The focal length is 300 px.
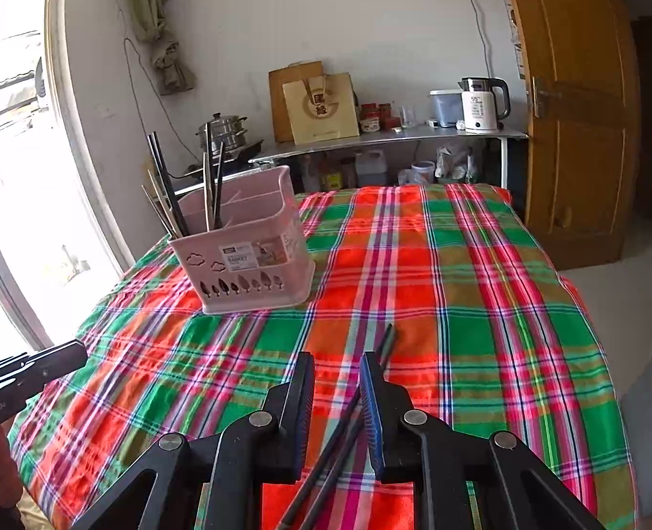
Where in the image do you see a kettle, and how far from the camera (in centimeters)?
[481,104], 91.7 centimeters

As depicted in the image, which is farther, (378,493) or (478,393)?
(478,393)

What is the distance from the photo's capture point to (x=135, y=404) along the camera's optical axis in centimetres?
24.7

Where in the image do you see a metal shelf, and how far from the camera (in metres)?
[394, 135], 1.158 metres

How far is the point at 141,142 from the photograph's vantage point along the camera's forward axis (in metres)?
1.28

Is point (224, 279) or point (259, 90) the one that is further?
point (259, 90)

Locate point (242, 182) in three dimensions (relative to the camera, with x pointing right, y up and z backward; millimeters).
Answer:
(-108, 108, -361)

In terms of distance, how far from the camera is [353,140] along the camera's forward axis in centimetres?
120.5

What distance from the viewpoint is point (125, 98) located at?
3.679ft

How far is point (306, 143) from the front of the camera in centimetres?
133.5

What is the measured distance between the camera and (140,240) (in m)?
1.35

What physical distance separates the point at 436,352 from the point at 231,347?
0.676 feet

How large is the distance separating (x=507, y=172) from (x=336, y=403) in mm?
1222

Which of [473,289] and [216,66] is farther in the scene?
[216,66]

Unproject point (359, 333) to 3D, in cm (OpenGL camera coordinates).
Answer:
(3.2, -6.5, -27.6)

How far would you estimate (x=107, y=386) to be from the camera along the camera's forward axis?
271 mm

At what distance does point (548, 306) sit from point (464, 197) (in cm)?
31.1

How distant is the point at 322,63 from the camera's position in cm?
133.9

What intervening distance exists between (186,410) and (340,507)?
170mm
